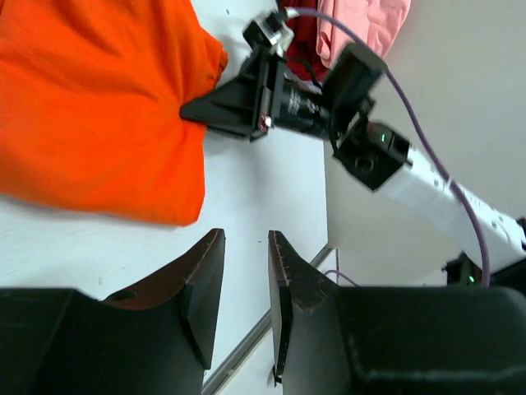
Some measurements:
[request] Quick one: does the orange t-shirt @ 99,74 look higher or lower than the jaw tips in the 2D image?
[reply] higher
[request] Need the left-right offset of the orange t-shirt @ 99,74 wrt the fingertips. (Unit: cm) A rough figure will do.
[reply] left by 13 cm
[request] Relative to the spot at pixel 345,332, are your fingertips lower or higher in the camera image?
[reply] higher
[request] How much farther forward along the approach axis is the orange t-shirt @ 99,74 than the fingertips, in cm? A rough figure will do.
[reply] 17 cm
